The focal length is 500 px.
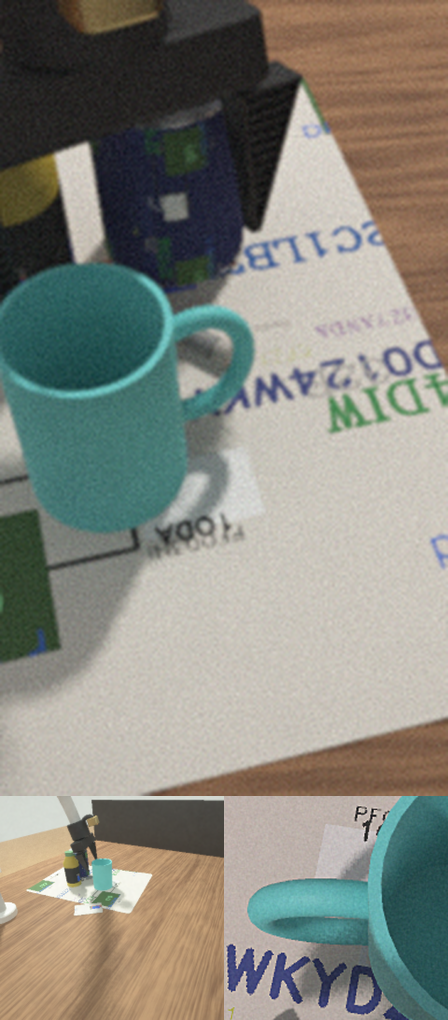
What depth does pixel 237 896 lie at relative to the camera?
0.700ft

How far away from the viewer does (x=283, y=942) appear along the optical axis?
0.208m

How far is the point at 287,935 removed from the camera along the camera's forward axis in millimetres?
170

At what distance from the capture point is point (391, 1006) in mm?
200
